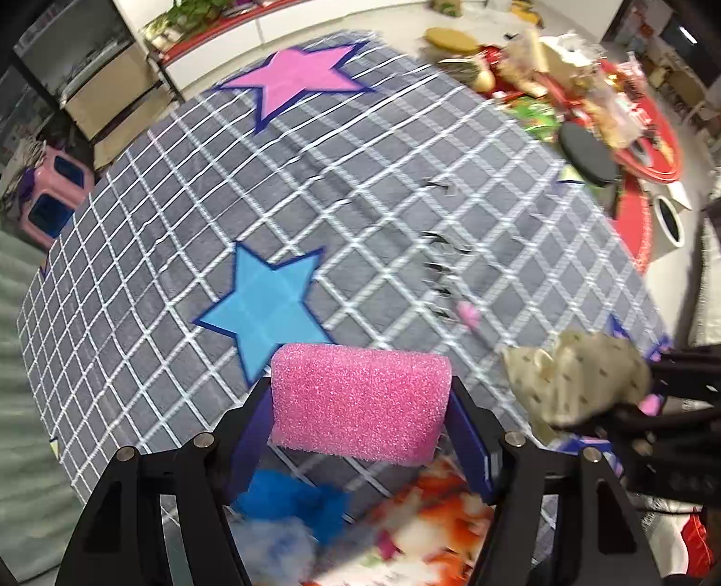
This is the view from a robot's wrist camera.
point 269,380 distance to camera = 10.4 cm.
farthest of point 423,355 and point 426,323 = Point 426,323.
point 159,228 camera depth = 25.7 cm.
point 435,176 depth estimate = 26.4 cm.
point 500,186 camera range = 26.2 cm.
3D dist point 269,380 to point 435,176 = 24.5 cm.
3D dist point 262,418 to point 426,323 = 16.8 cm.
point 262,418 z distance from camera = 8.9 cm.
